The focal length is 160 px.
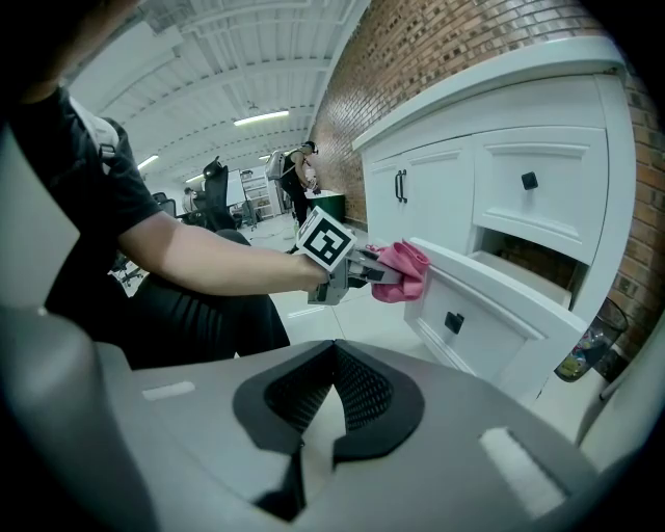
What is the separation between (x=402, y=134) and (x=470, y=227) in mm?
407

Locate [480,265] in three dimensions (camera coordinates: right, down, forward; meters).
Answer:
(0.194, 0.001, 0.164)

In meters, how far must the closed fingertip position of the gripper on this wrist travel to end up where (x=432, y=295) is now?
0.246

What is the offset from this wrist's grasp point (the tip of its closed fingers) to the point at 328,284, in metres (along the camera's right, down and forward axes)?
(-0.003, -0.019, 0.164)

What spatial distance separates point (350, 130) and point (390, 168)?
1.731 meters

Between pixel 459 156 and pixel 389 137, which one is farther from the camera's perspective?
pixel 389 137

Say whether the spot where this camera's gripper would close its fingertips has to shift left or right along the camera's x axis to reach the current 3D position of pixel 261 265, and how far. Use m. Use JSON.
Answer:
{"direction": "left", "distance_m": 0.106}

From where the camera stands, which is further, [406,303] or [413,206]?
[413,206]

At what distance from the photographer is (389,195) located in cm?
65.9

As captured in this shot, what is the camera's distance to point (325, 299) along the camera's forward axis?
285 millimetres

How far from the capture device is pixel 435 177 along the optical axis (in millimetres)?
391

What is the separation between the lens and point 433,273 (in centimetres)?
24.7

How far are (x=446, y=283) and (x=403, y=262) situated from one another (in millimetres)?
79

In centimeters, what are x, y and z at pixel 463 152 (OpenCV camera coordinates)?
(32.2, -28.1, 27.3)

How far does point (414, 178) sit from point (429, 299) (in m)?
0.442

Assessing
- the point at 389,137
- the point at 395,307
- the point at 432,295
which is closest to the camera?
the point at 432,295

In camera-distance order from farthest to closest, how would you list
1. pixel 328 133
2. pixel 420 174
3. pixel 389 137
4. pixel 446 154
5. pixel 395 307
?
1. pixel 328 133
2. pixel 395 307
3. pixel 389 137
4. pixel 420 174
5. pixel 446 154

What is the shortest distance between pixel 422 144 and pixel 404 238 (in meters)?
0.364

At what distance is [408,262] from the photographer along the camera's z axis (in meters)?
0.249

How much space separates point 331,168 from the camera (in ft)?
9.216

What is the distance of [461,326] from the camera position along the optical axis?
202mm

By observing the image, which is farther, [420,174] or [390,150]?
[390,150]

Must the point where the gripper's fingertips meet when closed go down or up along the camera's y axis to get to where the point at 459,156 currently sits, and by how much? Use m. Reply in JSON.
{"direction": "up", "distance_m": 0.331}

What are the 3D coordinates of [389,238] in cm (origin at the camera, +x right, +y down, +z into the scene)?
(27.4, -13.3, 75.9)

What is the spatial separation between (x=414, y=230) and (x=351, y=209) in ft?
6.437

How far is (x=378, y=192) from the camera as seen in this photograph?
735 mm

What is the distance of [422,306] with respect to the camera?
0.296 metres
